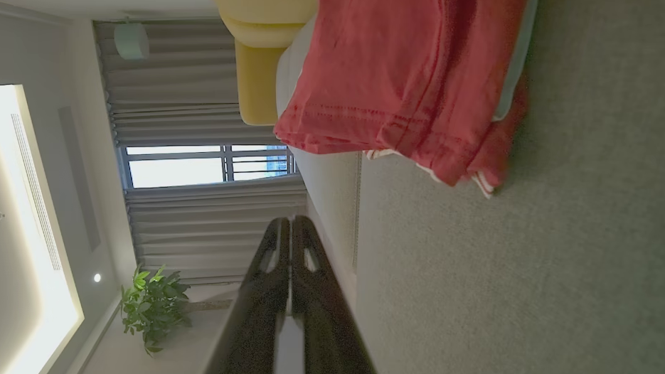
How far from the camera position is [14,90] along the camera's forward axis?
2324mm

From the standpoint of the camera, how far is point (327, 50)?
0.21 meters

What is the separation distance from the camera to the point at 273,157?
3.95 meters

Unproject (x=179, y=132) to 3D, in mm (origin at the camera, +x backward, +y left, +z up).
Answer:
(-3543, 1607, 578)

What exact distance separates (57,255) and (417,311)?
3530 millimetres

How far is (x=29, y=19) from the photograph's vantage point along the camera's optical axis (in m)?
2.39

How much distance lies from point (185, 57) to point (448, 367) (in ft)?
12.19

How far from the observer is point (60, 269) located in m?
2.78

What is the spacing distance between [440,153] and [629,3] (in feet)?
0.26

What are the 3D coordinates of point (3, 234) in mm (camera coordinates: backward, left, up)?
(-2197, 2369, -342)

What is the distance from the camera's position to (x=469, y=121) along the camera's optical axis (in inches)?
6.15

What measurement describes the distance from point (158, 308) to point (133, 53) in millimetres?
2332

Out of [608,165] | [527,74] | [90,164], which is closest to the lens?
[608,165]

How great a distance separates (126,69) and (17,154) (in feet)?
4.35

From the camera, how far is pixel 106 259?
366.2cm

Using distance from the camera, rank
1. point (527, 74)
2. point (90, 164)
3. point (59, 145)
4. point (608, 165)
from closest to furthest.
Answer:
point (608, 165), point (527, 74), point (59, 145), point (90, 164)

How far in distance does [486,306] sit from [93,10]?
339.3 centimetres

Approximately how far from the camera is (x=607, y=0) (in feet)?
0.41

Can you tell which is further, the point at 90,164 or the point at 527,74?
the point at 90,164

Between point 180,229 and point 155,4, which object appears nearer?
point 155,4

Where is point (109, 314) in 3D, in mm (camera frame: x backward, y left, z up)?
(-3587, 2500, -1437)

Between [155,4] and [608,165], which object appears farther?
[155,4]

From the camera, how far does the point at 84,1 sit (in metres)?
2.24
